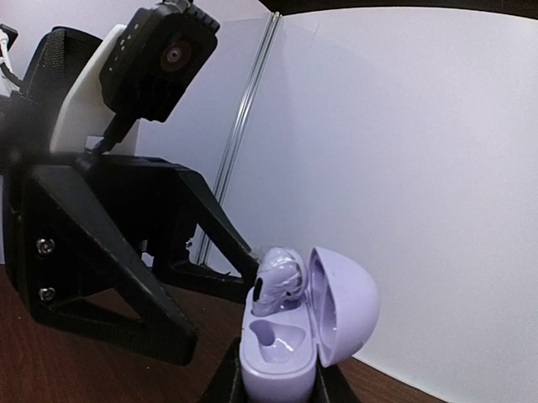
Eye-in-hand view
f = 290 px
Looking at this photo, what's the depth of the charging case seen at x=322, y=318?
2.8 inches
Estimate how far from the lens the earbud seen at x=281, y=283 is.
3.2 inches
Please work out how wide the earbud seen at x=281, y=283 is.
0.6 inches
